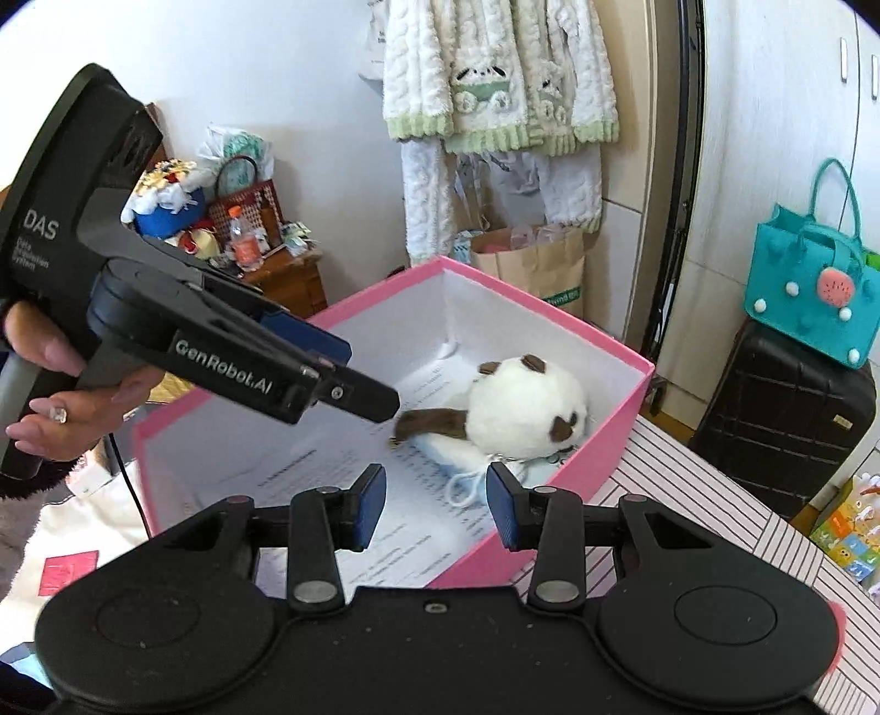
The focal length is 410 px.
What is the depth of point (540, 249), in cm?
101.5
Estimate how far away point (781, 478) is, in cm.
63.7
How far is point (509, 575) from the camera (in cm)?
24.0
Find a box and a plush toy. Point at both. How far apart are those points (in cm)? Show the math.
Box: at (419, 331), depth ≈ 37.6 cm
Plush toy: at (523, 408), depth ≈ 25.4 cm
Gap across the image ≈ 9.4 cm
Depth gap = 37.6 − 25.4 = 12.2 cm
Straight-line distance = √(gap across the image² + depth gap²) = √(9.4² + 12.2²) = 15.4 cm
